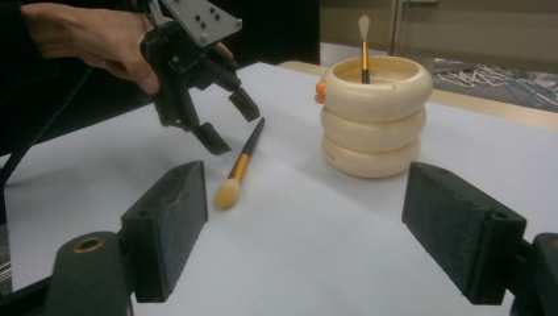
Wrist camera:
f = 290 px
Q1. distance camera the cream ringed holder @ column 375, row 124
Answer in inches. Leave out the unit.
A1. 9.9

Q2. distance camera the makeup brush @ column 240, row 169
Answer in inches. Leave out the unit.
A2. 12.3

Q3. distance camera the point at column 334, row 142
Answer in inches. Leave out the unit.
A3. 11.3

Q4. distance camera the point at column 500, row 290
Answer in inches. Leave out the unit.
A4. 2.7

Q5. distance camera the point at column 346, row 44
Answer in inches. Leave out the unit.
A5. 66.8

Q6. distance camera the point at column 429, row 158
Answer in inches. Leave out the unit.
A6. 12.1

